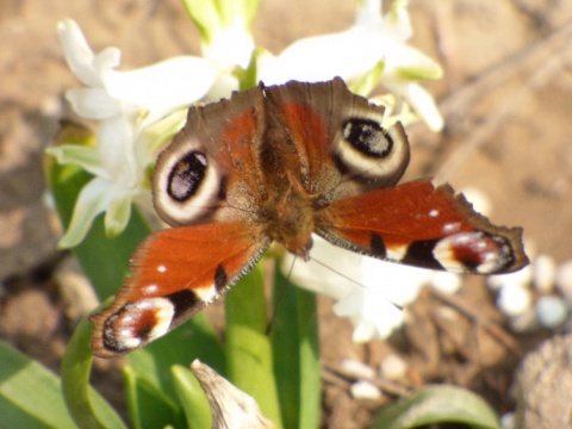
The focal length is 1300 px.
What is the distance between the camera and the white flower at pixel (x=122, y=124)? 17.3 cm
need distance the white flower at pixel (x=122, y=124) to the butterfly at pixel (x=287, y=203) 2.5 cm
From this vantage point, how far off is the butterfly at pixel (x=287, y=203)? 16.9 cm
